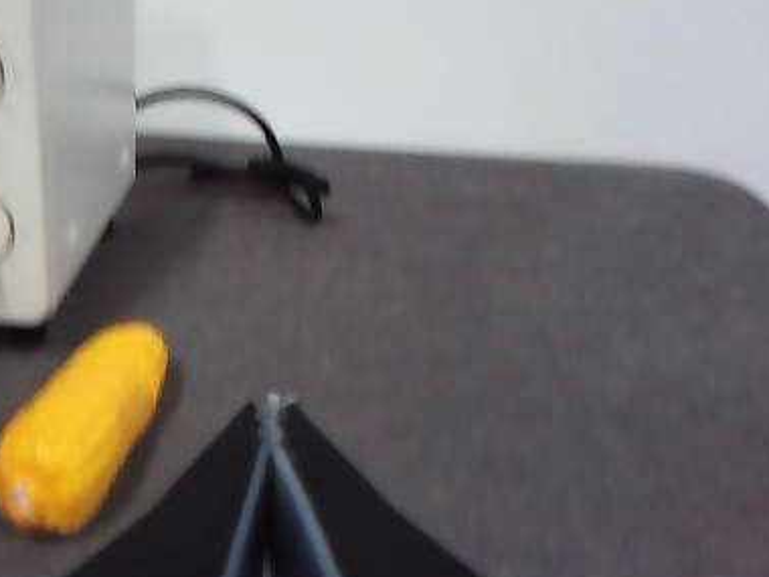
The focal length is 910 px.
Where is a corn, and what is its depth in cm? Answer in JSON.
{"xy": [61, 452], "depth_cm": 34.3}
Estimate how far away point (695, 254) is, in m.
0.66
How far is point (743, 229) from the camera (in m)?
0.71
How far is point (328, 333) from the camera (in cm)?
51.7
